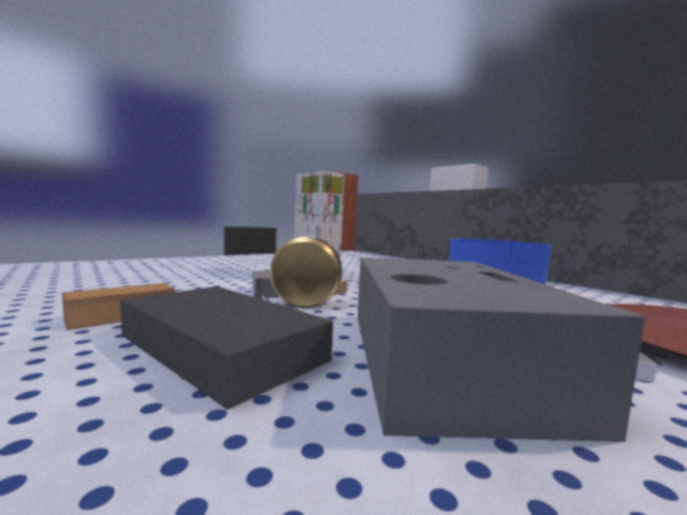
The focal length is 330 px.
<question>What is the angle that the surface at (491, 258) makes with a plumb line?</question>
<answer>1 deg</answer>
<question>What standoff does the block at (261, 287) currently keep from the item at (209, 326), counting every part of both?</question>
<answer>7.9 cm</answer>
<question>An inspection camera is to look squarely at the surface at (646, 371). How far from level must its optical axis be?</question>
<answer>0 deg</answer>
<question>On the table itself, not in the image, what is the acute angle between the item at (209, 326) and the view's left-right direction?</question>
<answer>39 deg</answer>
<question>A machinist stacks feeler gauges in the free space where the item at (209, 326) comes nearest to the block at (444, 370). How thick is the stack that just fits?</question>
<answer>2.7 cm</answer>
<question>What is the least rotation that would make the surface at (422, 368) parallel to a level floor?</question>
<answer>90 deg</answer>
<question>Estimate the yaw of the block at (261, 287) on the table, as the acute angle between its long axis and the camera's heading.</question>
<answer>19 deg</answer>
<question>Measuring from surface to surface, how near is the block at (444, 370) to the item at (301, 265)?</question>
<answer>3.1 cm</answer>
